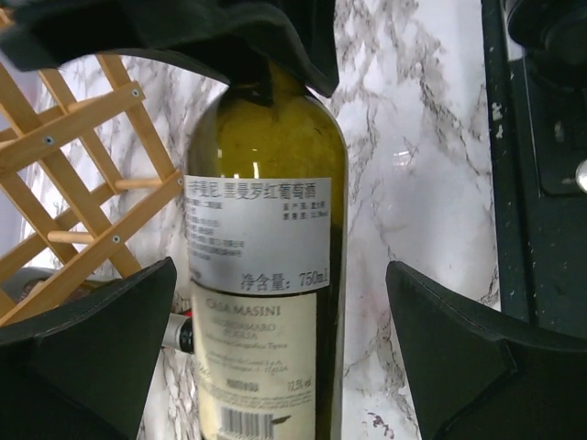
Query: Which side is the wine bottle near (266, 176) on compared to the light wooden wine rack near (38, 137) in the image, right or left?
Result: right
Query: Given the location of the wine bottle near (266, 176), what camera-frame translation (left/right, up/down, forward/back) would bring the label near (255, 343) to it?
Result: 0.005 m to the right; 0.066 m up; 0.010 m back
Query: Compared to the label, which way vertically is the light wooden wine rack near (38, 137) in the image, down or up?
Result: up
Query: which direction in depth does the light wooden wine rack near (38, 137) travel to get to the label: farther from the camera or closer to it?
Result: closer
